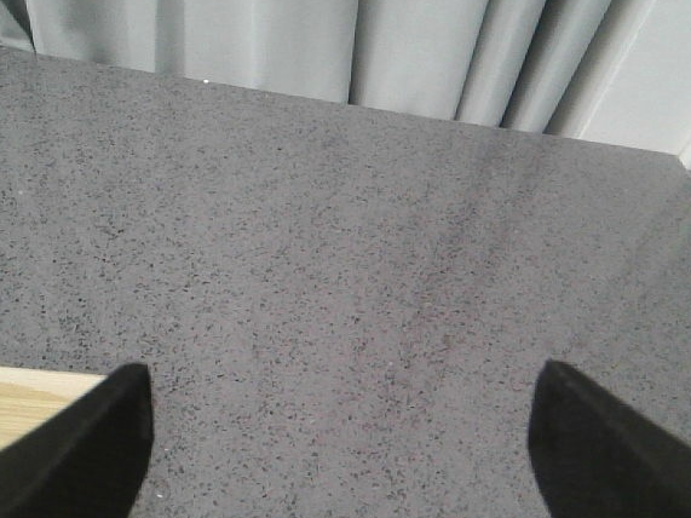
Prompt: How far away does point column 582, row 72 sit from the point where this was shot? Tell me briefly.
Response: I'd estimate 22.9 in.

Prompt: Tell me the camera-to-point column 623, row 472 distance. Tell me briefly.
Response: About 3.4 in.

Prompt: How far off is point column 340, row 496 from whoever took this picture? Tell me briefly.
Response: 12.4 in or so.

